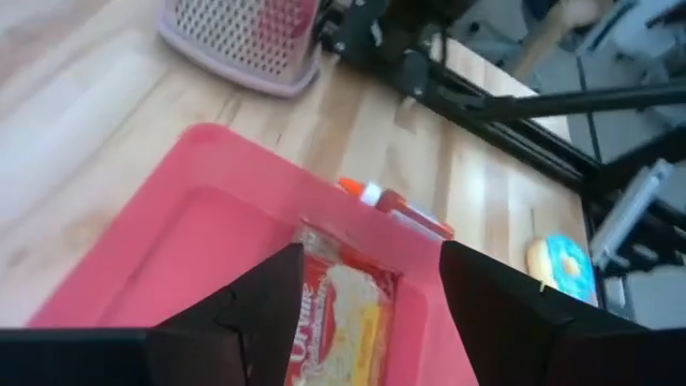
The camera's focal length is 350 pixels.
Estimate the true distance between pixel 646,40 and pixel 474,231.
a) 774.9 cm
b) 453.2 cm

b)

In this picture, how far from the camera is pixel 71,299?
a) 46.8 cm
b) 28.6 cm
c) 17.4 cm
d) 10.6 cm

c)

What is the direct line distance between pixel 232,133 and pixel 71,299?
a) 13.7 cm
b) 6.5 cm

a)

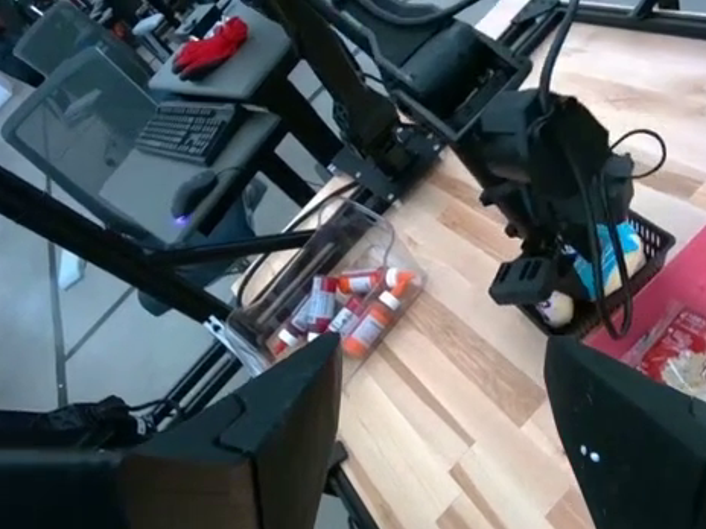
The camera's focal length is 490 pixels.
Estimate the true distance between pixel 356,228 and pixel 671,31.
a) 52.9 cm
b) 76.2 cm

a)

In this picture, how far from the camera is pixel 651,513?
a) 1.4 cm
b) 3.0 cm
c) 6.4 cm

c)

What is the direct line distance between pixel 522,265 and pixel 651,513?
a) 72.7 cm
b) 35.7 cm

b)

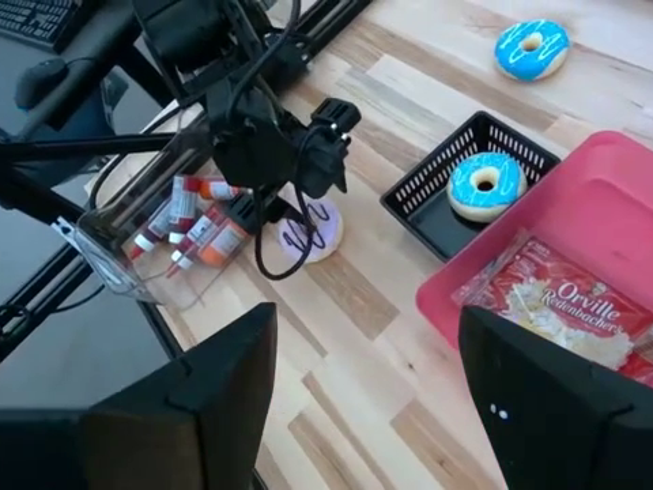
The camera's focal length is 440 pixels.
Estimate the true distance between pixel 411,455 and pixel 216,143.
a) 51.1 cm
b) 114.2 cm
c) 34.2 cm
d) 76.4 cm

c)

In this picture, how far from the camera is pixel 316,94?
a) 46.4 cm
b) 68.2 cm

b)

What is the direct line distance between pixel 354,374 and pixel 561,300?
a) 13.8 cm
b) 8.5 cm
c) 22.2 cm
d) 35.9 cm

c)

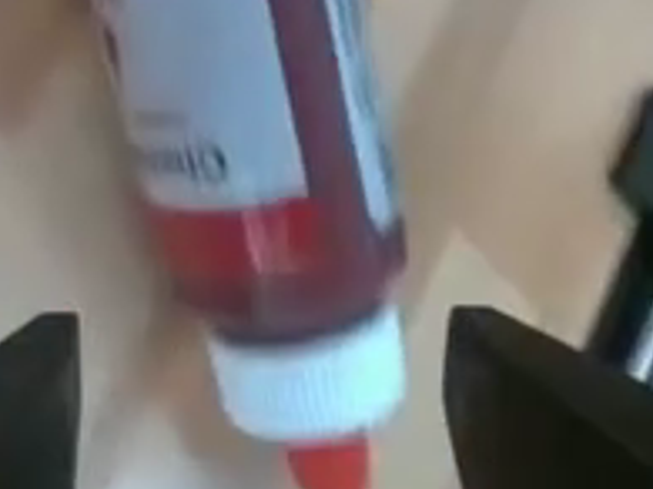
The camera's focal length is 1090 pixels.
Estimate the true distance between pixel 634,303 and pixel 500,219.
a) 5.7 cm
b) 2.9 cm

a)

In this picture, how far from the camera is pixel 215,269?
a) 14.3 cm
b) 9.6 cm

a)

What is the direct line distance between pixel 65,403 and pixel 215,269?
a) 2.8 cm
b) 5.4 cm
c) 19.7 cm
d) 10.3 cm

b)

